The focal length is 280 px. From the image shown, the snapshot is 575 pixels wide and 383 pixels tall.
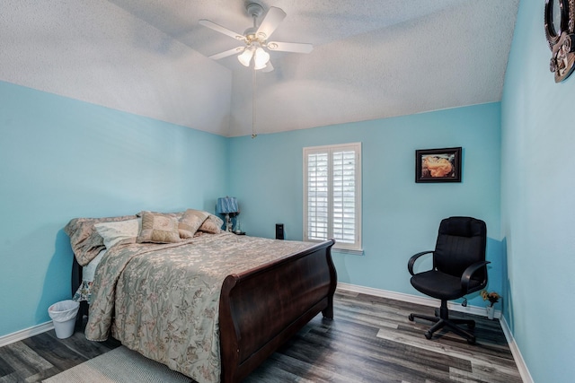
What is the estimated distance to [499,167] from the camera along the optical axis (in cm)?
315

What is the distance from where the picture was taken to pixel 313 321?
3.11 m

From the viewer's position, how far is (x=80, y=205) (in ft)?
10.3

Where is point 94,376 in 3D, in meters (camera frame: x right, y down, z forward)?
(-1.51, 1.45, 2.15)

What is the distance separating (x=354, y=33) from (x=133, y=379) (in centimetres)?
371

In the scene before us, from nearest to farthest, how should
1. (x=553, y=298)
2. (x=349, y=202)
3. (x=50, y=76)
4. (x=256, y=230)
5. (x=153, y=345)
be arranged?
(x=553, y=298) < (x=153, y=345) < (x=50, y=76) < (x=349, y=202) < (x=256, y=230)

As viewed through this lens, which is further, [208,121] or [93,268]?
[208,121]

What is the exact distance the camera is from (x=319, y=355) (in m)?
2.43

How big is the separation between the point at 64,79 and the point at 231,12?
6.13 ft

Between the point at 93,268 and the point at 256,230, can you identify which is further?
the point at 256,230

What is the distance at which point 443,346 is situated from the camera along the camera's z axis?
2.56 m

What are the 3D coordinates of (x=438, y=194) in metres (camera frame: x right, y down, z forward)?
(1.91, 0.03, 3.47)

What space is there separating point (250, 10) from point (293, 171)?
97.0 inches

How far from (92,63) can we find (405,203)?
3958 mm

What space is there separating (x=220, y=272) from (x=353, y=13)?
2.56m

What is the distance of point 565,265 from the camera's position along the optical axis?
1315 mm

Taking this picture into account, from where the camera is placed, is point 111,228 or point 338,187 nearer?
point 111,228

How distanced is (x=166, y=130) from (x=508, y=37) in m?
4.19

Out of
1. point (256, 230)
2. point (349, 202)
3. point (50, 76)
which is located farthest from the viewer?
point (256, 230)

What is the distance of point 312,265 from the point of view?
288 centimetres

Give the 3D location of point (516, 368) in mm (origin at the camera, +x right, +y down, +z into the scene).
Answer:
(1856, 1437, 2236)

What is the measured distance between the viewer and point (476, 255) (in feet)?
9.17

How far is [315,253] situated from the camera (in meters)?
2.97
